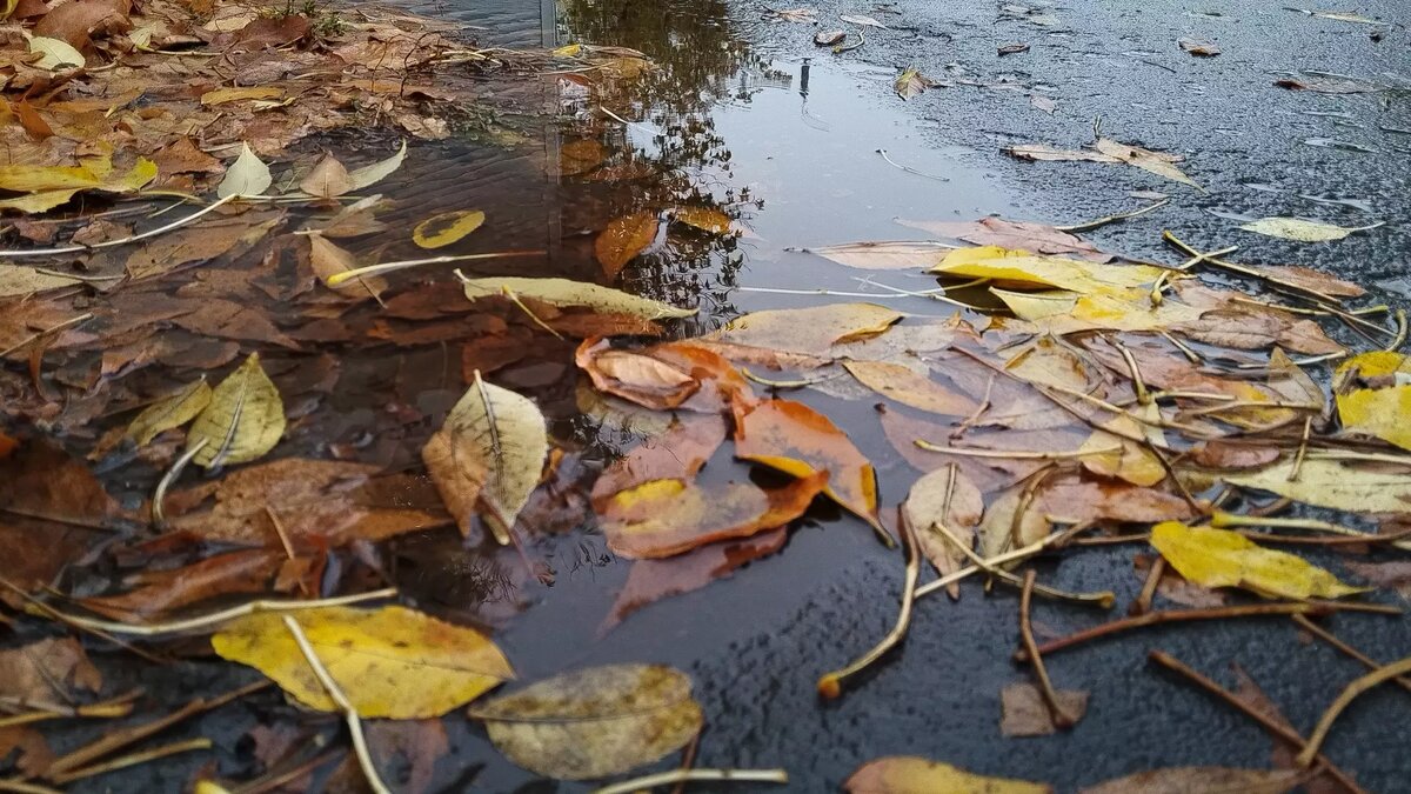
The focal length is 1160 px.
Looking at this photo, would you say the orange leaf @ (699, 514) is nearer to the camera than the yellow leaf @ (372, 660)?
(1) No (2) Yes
1

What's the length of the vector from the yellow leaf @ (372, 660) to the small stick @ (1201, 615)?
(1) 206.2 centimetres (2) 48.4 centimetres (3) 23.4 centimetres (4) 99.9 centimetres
3

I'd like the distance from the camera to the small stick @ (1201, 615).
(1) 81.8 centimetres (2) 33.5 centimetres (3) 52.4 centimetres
2

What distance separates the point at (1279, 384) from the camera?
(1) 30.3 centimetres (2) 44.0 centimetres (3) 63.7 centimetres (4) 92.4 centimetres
2

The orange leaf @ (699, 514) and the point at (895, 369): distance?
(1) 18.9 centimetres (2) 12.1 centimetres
2

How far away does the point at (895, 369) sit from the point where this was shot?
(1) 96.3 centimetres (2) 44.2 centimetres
2

